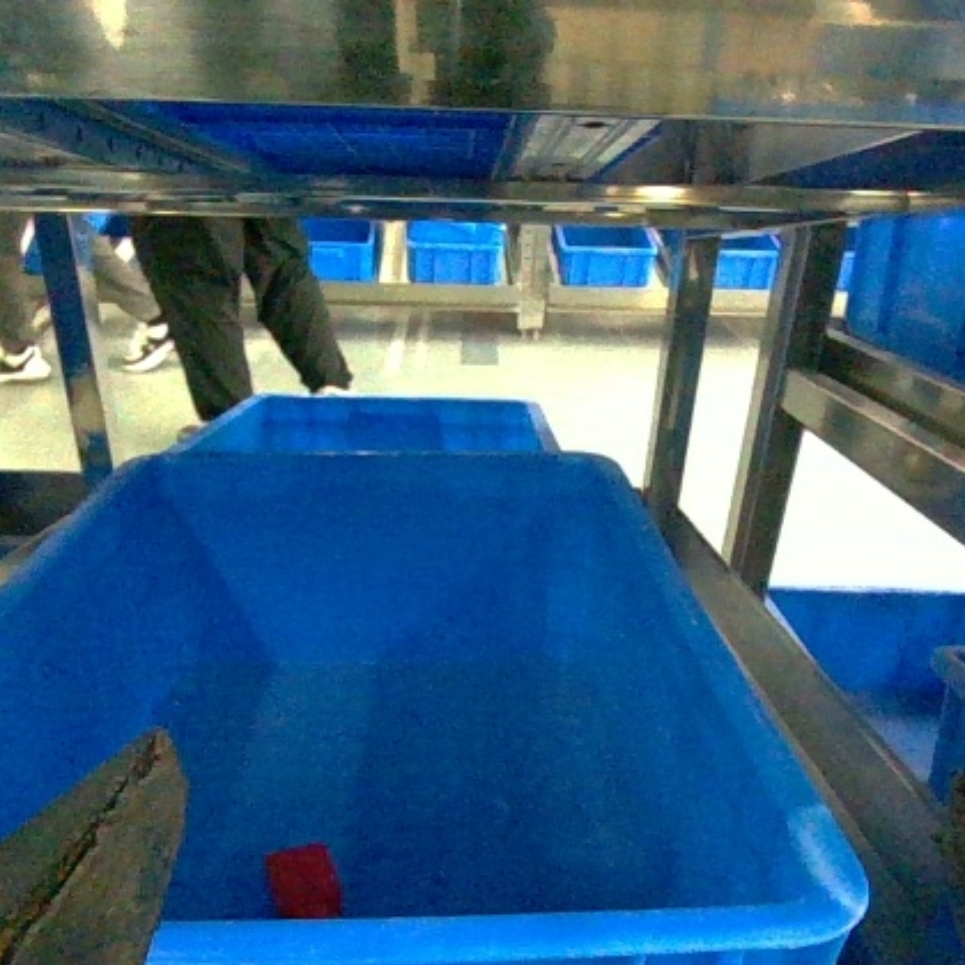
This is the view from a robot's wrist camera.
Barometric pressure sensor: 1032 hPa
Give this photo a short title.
Workspace with metal racks
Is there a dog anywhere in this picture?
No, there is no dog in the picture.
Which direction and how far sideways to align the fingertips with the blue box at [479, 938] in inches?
0.3 left
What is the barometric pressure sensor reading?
The barometric pressure sensor reads 1032 hPa.
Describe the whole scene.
A large blue plastic bin sits in a metal rack, with a small red block inside it near the closest edge. A dark gripper finger reaches in from the lower left. Beyond the rack, people's legs and a row of blue bins on a shelf can be seen across a pale floor.
